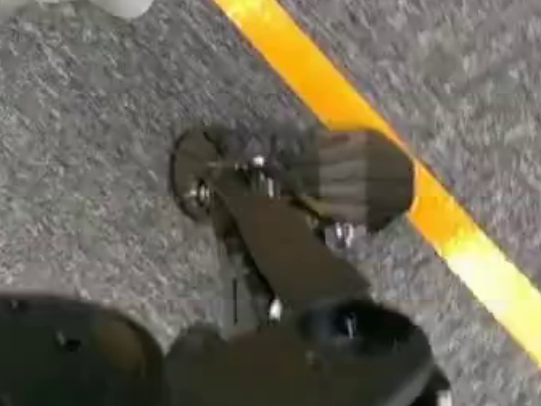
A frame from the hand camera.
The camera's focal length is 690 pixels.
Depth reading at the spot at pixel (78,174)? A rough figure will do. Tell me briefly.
Roughly 15 in.

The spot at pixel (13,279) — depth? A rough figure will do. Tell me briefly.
It's roughly 16 in from the lens.

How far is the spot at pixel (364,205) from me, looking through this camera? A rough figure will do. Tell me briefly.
Looks like 13 in.

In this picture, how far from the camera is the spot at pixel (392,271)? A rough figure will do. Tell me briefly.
Close to 13 in.

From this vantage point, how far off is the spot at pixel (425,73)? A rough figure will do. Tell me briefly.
12 in from the camera.

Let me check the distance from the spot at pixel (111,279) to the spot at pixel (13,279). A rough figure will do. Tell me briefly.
Around 3 in, point to point.

